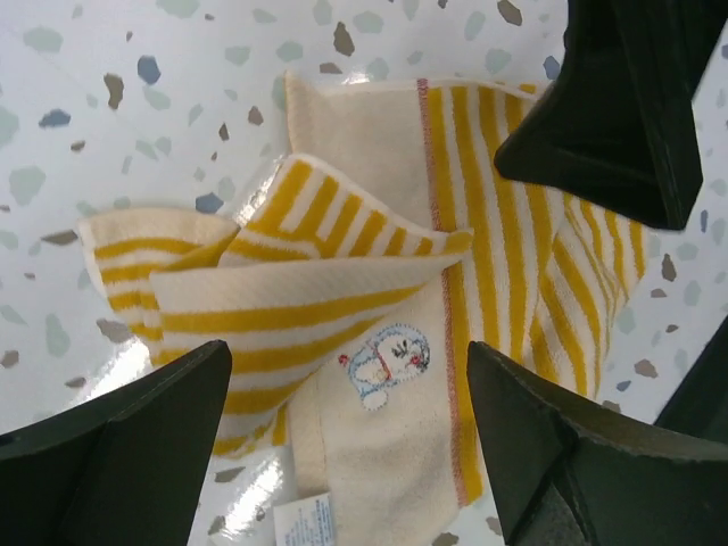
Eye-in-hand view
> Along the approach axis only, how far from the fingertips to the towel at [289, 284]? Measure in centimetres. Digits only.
3.1
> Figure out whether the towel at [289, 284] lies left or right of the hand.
left
